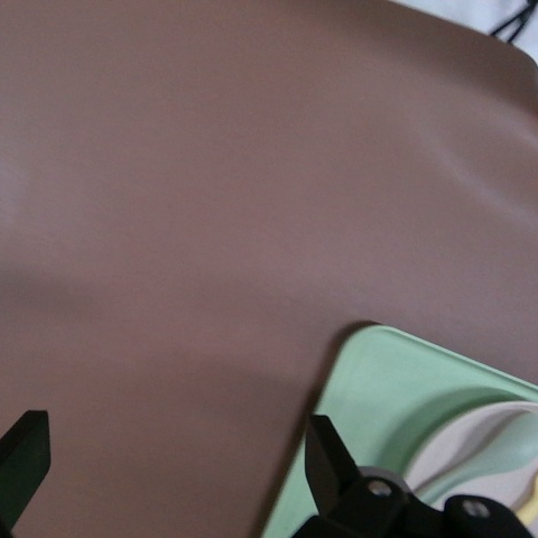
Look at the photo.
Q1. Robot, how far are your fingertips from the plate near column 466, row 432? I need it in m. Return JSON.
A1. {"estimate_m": 0.314}

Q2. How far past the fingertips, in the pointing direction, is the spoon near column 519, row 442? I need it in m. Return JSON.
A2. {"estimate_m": 0.184}

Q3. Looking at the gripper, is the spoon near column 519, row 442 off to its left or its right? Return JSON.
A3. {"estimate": "right"}

